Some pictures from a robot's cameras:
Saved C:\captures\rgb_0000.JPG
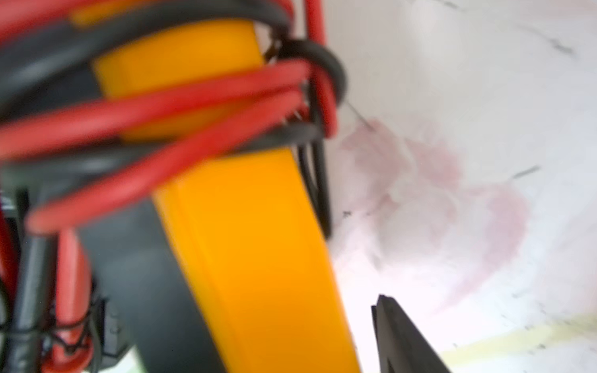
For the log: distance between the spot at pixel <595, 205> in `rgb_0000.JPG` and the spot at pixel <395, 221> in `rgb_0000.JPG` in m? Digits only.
0.069
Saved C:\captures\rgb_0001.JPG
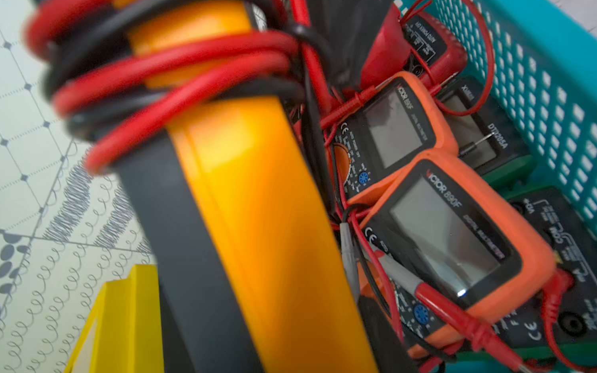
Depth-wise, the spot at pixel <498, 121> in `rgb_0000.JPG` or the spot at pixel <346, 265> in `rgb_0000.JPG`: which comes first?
spot at pixel <498, 121> in `rgb_0000.JPG`
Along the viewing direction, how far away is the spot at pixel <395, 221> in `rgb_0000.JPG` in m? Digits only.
0.105
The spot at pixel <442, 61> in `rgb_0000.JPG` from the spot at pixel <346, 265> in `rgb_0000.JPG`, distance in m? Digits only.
0.081
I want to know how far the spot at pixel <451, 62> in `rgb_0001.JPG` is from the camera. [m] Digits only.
0.214
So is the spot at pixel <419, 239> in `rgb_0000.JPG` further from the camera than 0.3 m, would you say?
No
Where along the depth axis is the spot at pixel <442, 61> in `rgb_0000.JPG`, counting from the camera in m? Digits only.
0.083
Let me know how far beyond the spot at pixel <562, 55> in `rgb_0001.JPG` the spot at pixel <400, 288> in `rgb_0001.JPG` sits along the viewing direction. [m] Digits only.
0.057
